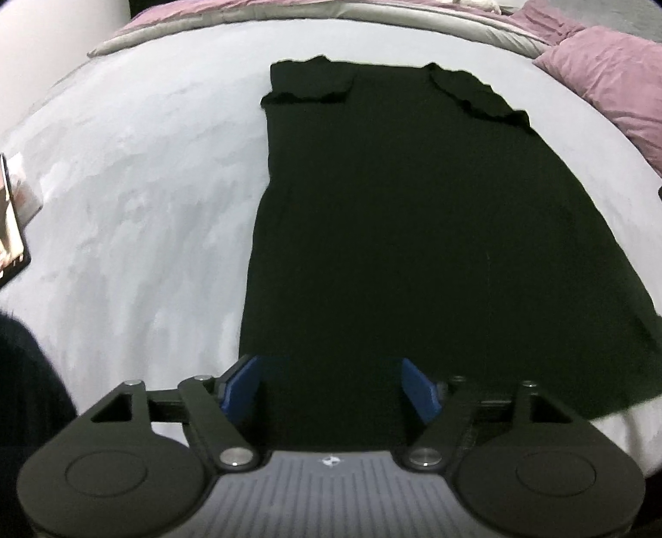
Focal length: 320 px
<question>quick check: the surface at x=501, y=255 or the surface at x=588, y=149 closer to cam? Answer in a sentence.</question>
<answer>Weighing the surface at x=501, y=255 against the surface at x=588, y=149 for camera distance, the nearer is the surface at x=501, y=255.</answer>
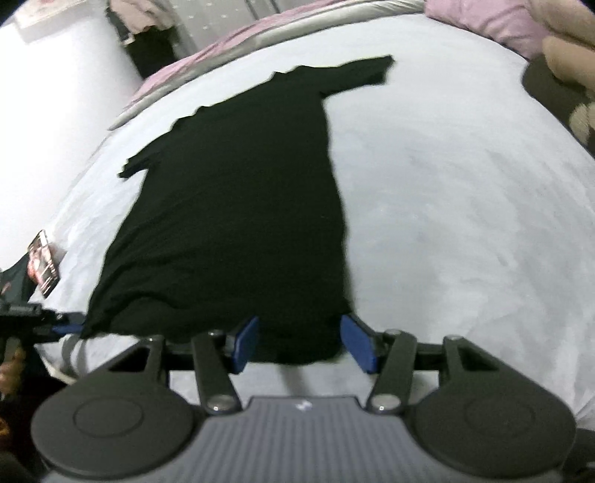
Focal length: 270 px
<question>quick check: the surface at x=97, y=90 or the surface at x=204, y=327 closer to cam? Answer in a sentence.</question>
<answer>Weighing the surface at x=97, y=90 against the surface at x=204, y=327 for camera distance, the nearer is the surface at x=204, y=327.</answer>
